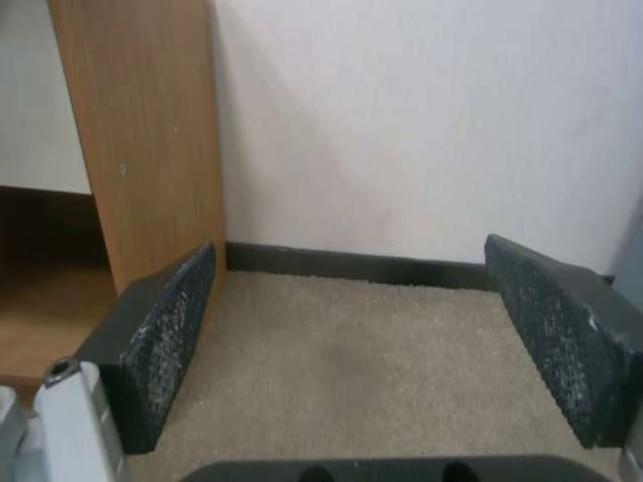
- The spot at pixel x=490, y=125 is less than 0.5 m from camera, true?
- nope
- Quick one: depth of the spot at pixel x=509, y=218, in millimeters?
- 686 mm
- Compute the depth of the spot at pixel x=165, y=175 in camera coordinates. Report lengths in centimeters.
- 44.0 cm
